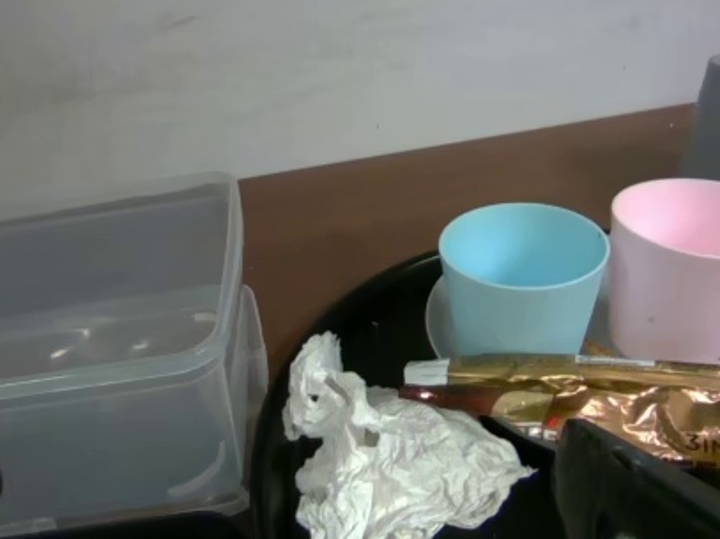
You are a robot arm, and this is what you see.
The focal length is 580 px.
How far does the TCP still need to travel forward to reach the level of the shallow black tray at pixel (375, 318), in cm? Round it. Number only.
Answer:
25
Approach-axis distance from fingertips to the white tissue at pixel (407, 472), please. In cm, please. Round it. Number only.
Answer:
12
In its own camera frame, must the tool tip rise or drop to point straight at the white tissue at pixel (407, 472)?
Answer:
down
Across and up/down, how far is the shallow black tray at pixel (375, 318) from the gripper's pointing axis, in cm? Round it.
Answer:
right 6, then down 14
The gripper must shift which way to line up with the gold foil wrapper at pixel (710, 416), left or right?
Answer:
right
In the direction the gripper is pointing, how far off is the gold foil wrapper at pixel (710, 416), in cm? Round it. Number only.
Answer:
11
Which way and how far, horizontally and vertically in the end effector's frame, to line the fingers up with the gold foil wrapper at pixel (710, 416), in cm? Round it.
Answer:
right 18, then down 9
